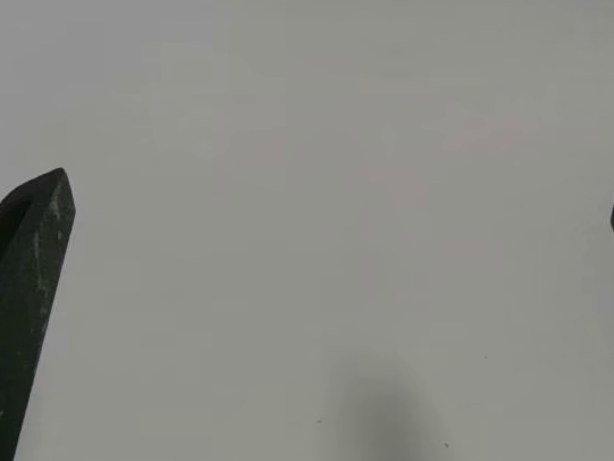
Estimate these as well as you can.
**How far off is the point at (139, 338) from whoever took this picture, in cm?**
About 22.1 cm.

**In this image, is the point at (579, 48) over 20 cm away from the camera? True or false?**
true

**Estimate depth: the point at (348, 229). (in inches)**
Estimated at 9.6 in.

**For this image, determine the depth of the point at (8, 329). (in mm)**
93 mm.

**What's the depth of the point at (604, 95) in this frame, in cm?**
Depth: 27.7 cm.

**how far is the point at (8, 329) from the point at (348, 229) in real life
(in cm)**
Just about 16.0 cm.

